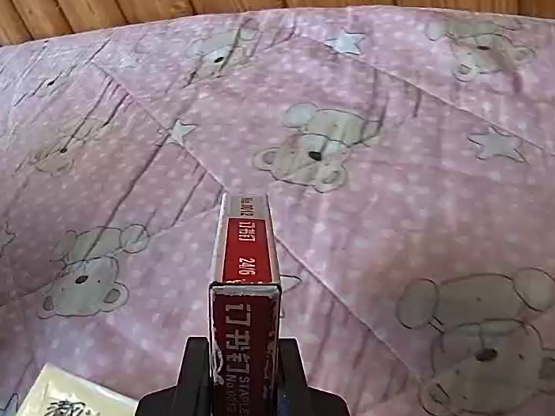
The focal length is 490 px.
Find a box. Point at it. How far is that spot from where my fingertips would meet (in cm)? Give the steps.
Where the fingertips would meet: at (243, 360), depth: about 12.9 cm
Box: at (245, 266), depth: about 10.5 cm
Forward = object depth - fingertip depth = 10.5 - 12.9 = -2.4 cm
Right of the fingertips: about 0.0 cm
Down from the fingertips: about -2.8 cm
Total distance = sqrt(forward^2 + right^2 + down^2) = sqrt((-2.4)^2 + 0.0^2 + (-2.8)^2) = 3.7 cm
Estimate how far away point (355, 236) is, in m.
0.195
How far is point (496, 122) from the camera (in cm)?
21.0
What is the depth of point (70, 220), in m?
0.262
